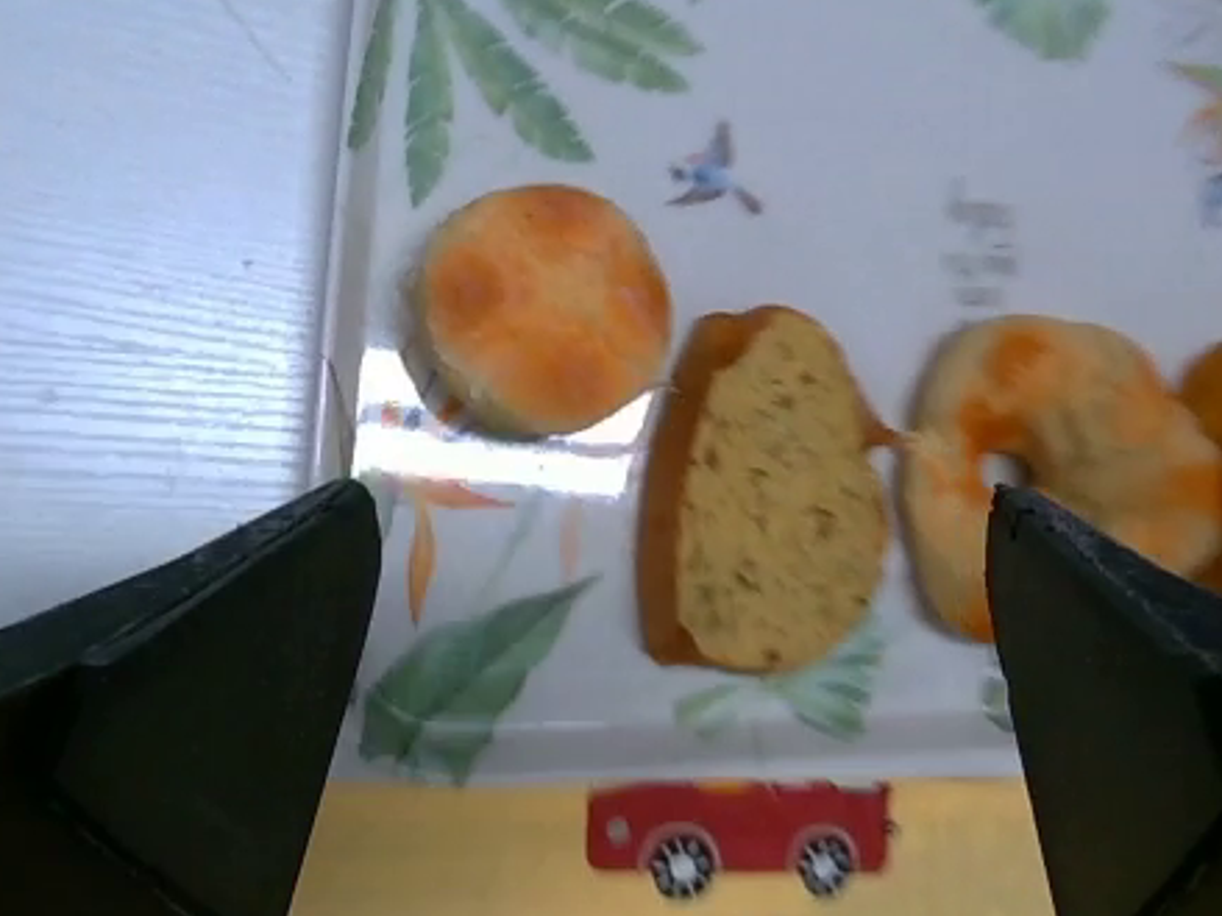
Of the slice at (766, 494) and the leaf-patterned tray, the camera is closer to the slice.
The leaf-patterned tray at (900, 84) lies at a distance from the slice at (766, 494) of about 15.5cm.
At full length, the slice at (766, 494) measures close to 10.2cm.
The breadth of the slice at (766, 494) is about 7.1cm.
